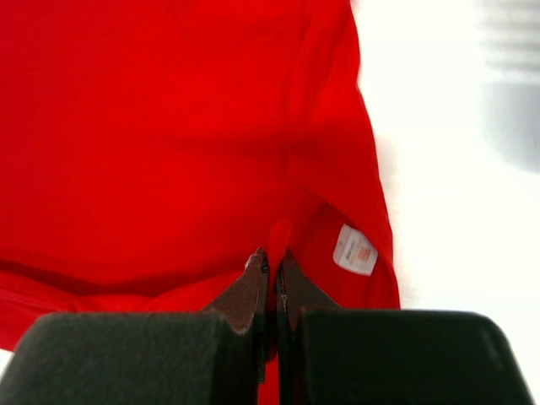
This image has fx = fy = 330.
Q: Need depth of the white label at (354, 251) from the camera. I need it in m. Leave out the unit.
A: 0.203
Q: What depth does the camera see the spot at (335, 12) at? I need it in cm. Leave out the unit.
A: 19.8
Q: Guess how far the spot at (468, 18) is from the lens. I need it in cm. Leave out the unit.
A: 18.6
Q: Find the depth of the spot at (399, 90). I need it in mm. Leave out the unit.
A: 199
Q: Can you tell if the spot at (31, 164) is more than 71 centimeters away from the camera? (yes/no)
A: no
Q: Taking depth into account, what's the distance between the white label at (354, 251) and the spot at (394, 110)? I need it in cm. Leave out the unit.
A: 8.9
